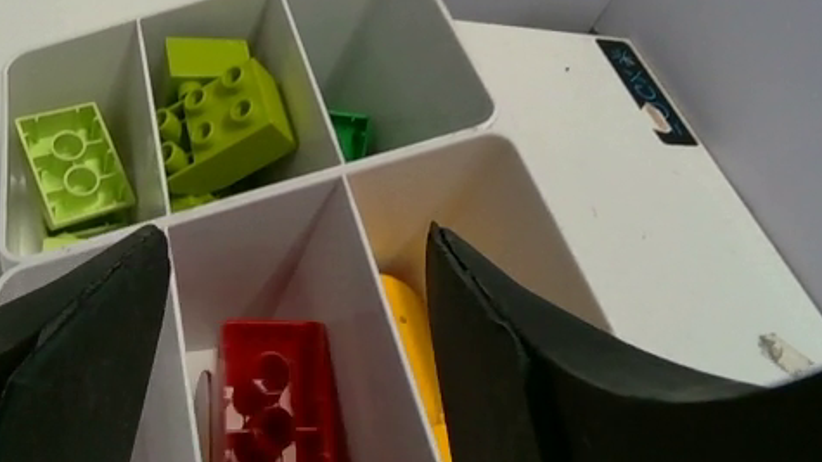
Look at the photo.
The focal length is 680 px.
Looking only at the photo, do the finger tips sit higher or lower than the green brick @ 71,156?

lower

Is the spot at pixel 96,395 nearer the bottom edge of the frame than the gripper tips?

yes

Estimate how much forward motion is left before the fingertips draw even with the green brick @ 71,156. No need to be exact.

0.09 meters

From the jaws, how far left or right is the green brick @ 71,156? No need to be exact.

0.09 meters left

